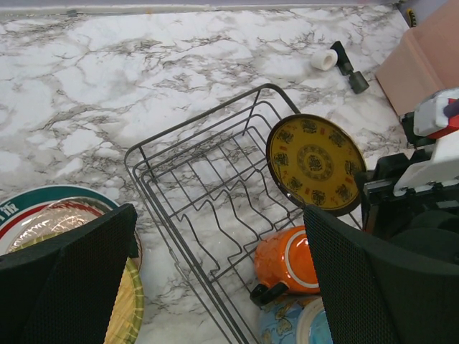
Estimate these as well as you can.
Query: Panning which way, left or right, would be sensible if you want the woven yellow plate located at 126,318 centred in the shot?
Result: left
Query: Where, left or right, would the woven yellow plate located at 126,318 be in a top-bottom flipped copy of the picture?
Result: left
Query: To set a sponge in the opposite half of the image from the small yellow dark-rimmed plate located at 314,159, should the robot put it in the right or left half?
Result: left
